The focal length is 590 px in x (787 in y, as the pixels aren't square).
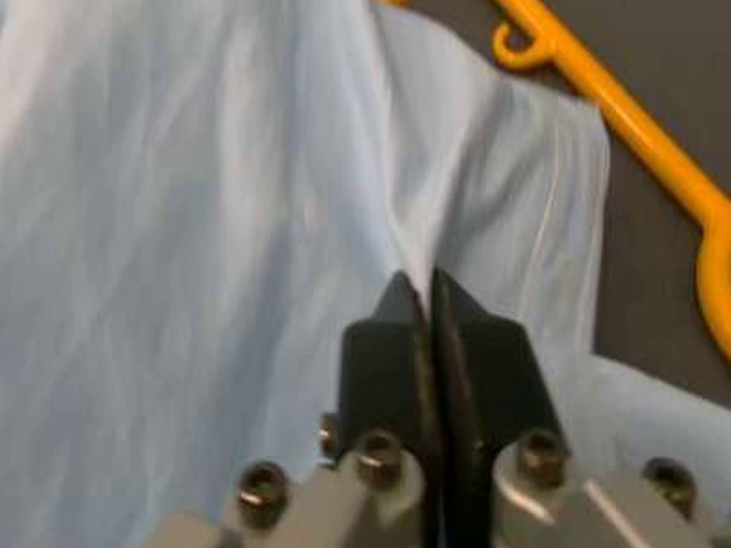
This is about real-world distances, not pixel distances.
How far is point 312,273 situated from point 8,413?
80 mm

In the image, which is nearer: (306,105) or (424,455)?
(424,455)

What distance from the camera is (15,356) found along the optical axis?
14.3 centimetres

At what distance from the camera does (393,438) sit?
3.66 inches

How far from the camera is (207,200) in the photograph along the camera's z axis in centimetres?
16.3

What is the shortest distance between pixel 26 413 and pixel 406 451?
101 mm

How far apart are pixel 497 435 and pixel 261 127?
0.10m

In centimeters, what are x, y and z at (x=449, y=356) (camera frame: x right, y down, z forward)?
(1.7, 1.2, 11.5)

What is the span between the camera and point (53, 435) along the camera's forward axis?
14.1 cm

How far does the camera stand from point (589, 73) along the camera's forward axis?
0.791ft

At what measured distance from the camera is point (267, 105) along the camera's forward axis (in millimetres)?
171

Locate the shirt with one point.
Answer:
(119, 240)

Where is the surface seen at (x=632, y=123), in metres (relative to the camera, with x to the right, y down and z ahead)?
(0.105, -0.044, 0.230)

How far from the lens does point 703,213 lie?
21.5 cm

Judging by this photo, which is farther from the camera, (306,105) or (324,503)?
(306,105)

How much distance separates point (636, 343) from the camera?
0.20 metres

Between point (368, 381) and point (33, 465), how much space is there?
0.09 meters
